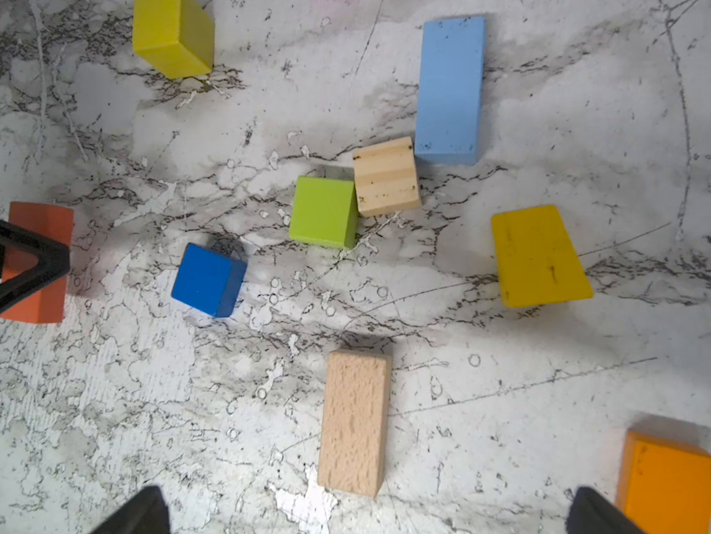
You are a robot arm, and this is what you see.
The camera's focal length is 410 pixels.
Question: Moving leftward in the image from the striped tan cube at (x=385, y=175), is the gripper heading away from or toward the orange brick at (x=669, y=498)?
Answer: Away from

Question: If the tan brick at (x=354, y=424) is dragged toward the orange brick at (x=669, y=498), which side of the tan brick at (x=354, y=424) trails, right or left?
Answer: Left

